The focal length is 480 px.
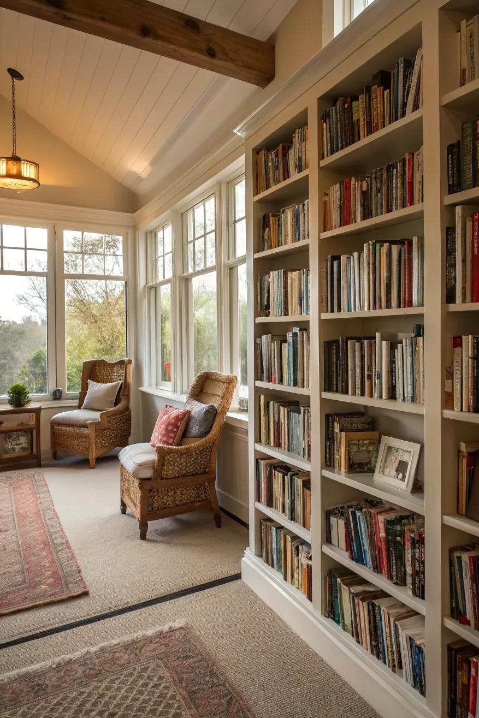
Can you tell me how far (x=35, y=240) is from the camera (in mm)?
5422

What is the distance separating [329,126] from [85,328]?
14.4 ft

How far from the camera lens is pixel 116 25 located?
246cm

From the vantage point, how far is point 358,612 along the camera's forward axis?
184cm

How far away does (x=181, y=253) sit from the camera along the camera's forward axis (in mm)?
4611

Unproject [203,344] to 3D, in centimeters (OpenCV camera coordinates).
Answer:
(-32, -14, 431)

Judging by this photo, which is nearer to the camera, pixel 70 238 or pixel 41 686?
pixel 41 686

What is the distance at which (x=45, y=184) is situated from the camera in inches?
210

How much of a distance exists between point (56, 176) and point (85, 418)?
2731mm

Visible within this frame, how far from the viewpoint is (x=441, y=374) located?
1414mm

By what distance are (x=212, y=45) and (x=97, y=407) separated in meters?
3.66

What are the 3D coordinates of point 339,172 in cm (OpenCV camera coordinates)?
(42, -79, 199)

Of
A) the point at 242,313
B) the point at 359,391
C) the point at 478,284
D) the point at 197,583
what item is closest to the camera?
the point at 478,284

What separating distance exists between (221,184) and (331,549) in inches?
112

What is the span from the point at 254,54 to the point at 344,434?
7.37ft

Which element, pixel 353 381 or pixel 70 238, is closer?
pixel 353 381

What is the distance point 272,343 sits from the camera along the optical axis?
2.43 m

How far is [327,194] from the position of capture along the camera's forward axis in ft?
6.50

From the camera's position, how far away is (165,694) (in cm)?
183

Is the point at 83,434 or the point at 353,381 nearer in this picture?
the point at 353,381

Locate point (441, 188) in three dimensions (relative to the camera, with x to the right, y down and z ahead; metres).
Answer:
(0.60, -0.51, 1.39)

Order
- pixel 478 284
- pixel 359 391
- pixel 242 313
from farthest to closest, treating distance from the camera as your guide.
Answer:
pixel 242 313, pixel 359 391, pixel 478 284

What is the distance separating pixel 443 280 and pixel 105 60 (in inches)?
137
